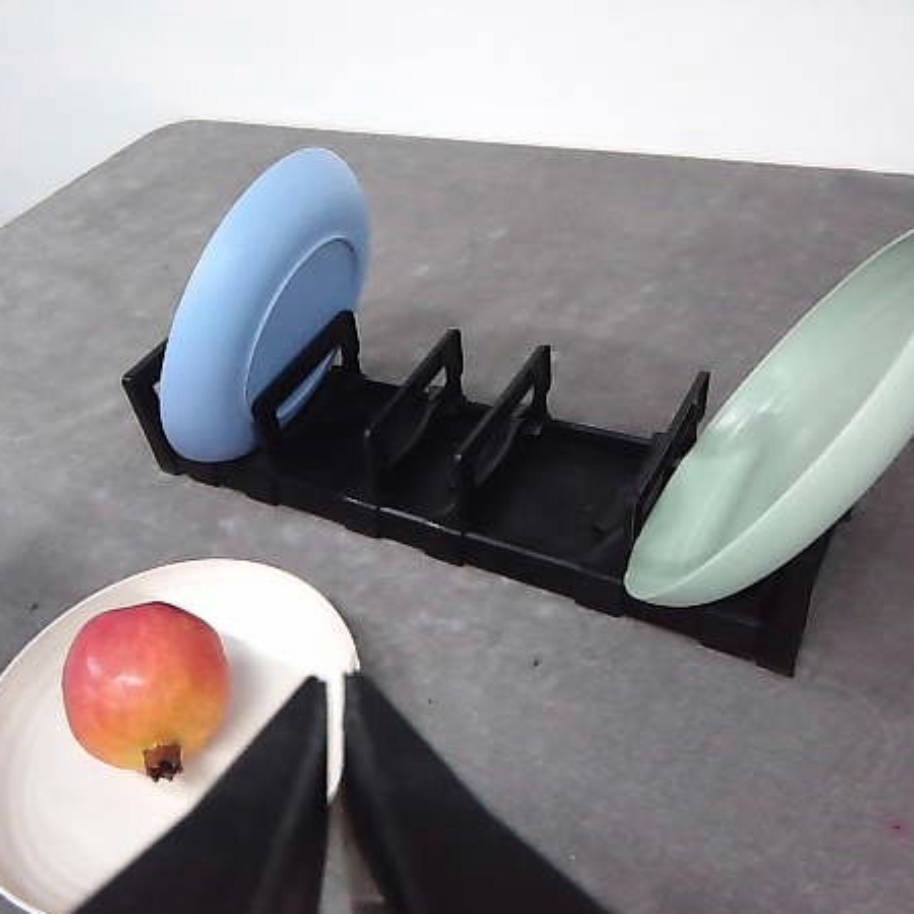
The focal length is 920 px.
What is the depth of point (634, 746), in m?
0.410
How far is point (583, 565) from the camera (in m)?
0.461
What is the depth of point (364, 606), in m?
0.502
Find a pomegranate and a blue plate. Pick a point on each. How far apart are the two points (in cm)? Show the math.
Pomegranate: at (145, 671), depth ≈ 41.1 cm
Blue plate: at (281, 265), depth ≈ 48.5 cm
Gap in the image plane ≈ 20.8 cm
Depth gap = 48.5 − 41.1 = 7.4 cm
Total distance = √(gap in the image plane² + depth gap²) = √(20.8² + 7.4²) = 22.1 cm
